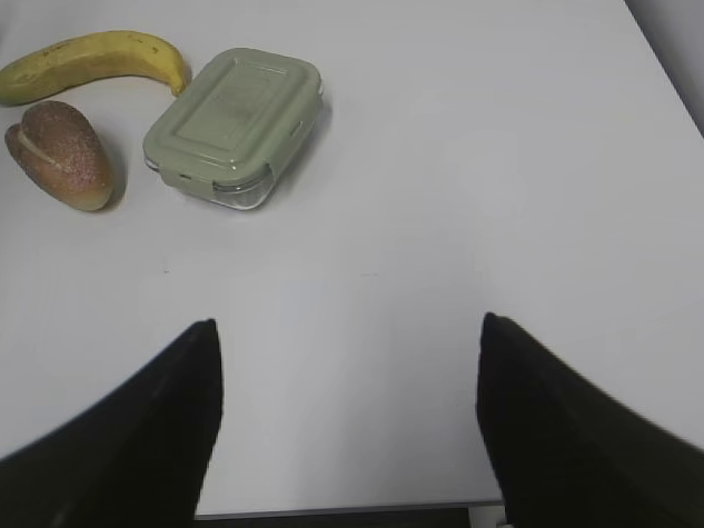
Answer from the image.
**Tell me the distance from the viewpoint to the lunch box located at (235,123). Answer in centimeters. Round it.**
40

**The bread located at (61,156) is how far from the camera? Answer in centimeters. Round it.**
40

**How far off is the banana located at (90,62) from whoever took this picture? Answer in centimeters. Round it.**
51

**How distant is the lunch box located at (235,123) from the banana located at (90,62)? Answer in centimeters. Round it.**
21

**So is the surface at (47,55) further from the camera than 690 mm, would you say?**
No

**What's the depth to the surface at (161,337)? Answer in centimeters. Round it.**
38

